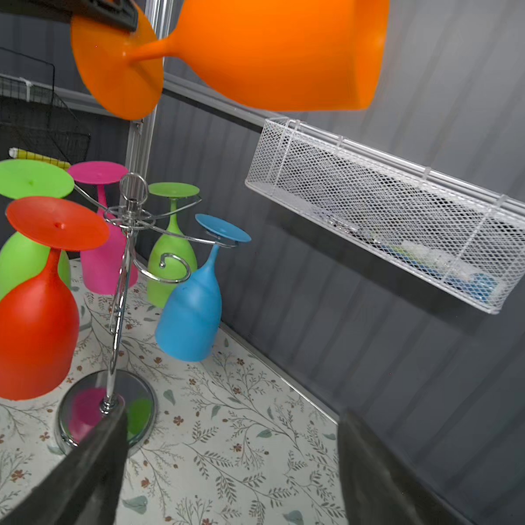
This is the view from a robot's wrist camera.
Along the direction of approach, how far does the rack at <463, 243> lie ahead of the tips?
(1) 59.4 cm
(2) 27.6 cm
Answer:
2
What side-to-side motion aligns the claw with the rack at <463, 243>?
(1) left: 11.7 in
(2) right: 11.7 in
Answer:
2
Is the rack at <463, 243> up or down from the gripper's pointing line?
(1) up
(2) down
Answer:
2
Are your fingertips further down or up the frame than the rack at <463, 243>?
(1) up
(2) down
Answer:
2
